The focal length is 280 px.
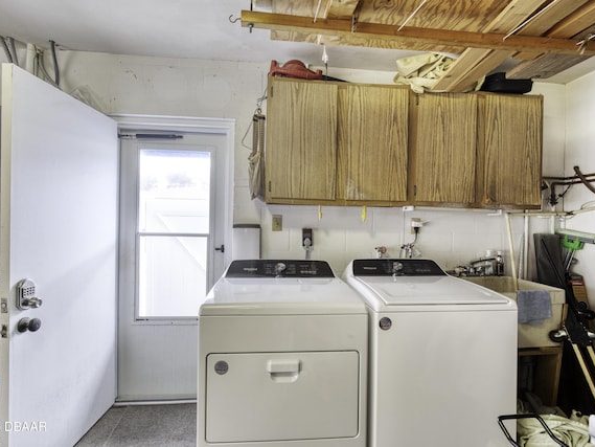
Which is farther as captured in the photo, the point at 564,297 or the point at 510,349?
the point at 564,297

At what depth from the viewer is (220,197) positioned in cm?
218

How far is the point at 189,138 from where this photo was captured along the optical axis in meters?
2.14

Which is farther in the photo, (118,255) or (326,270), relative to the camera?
(118,255)

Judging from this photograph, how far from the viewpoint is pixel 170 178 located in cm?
214

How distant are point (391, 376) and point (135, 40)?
7.91 ft

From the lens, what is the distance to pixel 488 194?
184 cm

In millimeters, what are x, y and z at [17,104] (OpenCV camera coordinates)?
(-1283, -545, 1271)

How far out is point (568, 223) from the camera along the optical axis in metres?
2.13

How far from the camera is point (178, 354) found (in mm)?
2107

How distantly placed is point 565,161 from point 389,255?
160 cm

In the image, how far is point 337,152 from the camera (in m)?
1.77

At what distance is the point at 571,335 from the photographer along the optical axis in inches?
64.9

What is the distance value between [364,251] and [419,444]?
45.6 inches

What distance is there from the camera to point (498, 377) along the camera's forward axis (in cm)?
124

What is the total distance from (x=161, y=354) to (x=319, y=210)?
1.61m

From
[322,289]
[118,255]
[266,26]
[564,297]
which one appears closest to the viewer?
[266,26]

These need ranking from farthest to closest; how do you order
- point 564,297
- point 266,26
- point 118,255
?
point 118,255
point 564,297
point 266,26

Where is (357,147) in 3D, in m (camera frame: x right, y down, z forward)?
(0.38, -0.49, 1.77)

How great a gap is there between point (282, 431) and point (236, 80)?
2122 mm

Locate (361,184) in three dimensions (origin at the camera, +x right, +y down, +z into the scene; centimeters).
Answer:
(41, -25, 179)

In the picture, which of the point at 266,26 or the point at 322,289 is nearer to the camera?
the point at 266,26

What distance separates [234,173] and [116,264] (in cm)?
111
